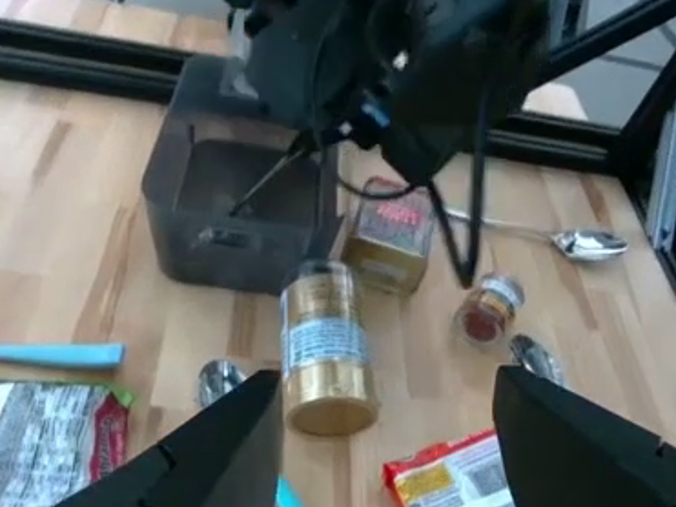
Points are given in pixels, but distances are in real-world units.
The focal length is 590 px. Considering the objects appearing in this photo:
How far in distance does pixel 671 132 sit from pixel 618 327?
0.228 metres

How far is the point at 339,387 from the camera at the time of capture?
0.347 metres

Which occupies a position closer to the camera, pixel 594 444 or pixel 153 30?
pixel 594 444

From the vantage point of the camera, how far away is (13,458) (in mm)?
298

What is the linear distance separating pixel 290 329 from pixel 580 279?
0.299 metres

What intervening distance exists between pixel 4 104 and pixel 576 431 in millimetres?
596

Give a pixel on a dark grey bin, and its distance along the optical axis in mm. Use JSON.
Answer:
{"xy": [226, 194], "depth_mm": 522}

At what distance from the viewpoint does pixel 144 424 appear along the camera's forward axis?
0.365 meters

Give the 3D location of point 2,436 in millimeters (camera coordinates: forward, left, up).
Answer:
(305, 178, -97)

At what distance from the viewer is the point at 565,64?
0.574m

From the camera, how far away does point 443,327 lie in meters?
0.470

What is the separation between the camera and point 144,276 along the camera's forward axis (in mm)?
443

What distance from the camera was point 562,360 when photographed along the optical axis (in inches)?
18.52

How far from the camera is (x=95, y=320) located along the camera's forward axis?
0.408 metres

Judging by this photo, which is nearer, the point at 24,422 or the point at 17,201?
the point at 24,422

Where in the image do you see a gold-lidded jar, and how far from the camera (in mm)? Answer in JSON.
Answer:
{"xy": [327, 345], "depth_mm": 364}

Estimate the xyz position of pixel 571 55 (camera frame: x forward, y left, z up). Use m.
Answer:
(0.567, -0.221, 0.186)

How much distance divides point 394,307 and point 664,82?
1.231 feet

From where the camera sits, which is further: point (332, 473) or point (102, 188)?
point (102, 188)
